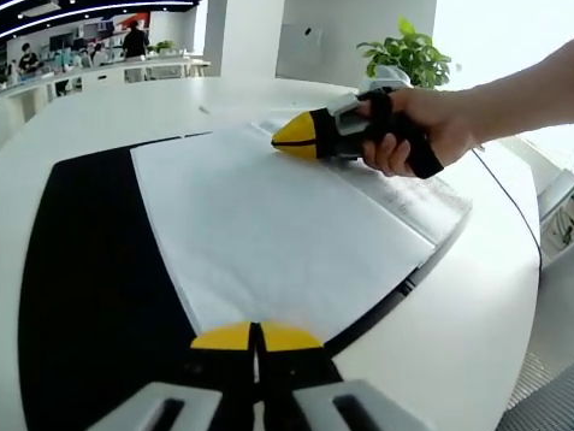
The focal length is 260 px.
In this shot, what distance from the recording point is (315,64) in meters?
2.886

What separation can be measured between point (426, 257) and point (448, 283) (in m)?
0.031

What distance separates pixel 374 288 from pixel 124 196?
21.5 cm

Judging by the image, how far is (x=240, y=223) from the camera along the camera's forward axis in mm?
188

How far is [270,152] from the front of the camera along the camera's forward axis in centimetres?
29.1

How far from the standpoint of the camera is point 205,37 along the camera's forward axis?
2.445m

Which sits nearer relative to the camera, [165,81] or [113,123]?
[113,123]

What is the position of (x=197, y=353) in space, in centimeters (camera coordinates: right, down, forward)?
(-3.0, 4.9, 7.5)

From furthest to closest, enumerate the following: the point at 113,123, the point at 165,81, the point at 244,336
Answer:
the point at 165,81 > the point at 113,123 > the point at 244,336

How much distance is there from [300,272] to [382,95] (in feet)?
0.655

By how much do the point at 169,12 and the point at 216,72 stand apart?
4.712 meters

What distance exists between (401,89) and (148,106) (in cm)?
48.4

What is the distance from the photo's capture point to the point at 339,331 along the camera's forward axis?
129 millimetres

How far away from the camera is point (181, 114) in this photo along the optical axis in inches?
16.12

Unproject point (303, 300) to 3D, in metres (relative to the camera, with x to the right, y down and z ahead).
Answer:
(0.011, 0.049, 0.142)

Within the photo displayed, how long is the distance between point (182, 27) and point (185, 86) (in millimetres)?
6736

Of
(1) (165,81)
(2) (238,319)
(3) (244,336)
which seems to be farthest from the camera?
(1) (165,81)

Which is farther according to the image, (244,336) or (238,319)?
(238,319)

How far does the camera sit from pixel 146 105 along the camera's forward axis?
0.458 meters

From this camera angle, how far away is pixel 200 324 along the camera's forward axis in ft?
0.387

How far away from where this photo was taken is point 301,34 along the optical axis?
2804mm

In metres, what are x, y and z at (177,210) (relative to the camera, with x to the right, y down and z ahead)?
(-0.087, -0.004, 0.189)
